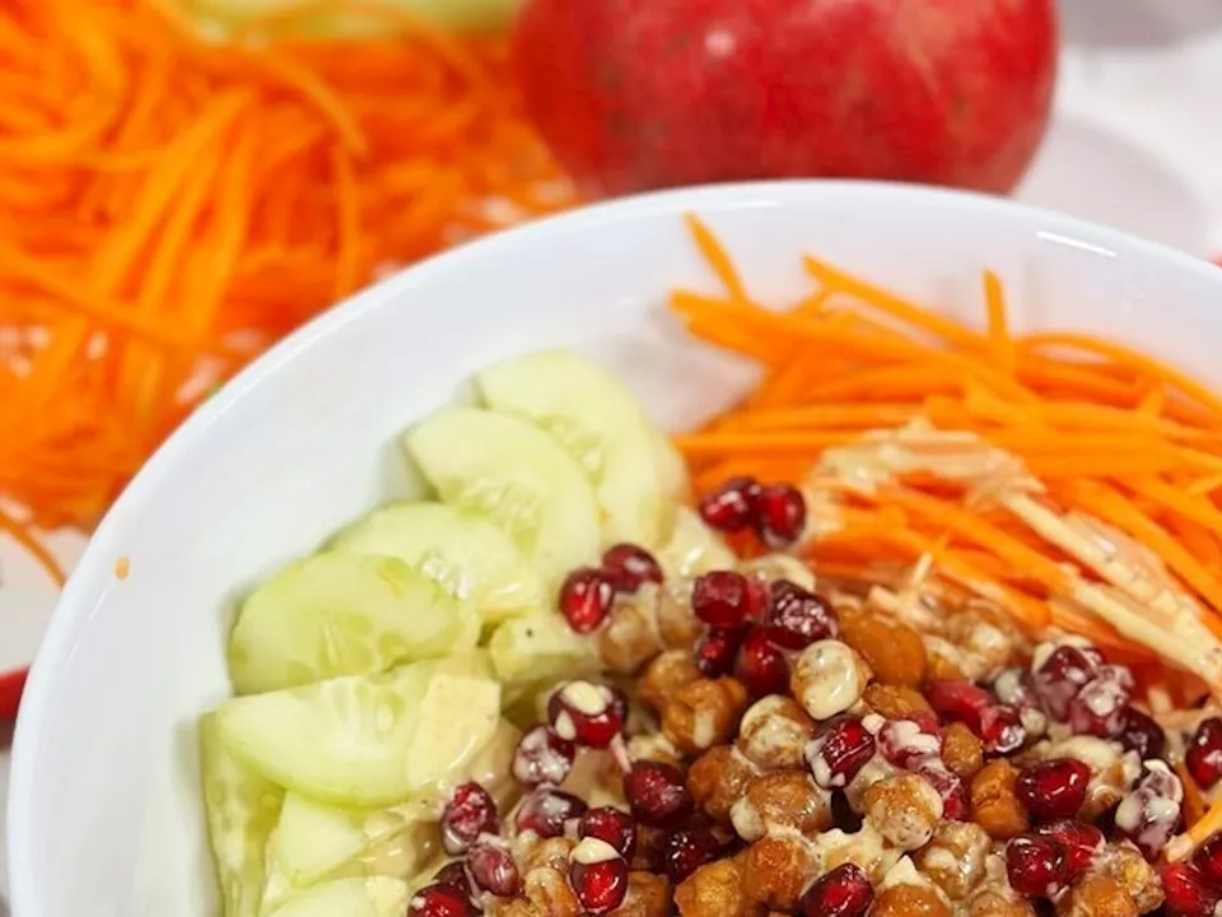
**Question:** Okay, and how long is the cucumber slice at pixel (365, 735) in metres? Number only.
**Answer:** 0.042

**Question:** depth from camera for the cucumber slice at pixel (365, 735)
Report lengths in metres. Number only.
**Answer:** 0.375

